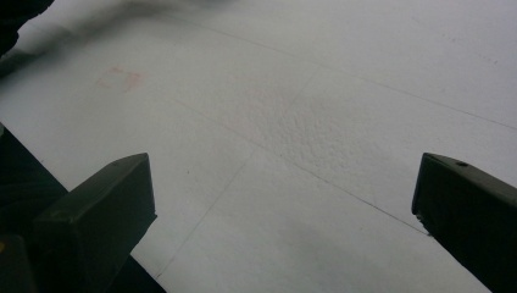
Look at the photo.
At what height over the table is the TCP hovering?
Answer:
~6.6 cm
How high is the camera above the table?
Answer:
~16.6 cm
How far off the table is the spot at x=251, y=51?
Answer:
~0.0 cm
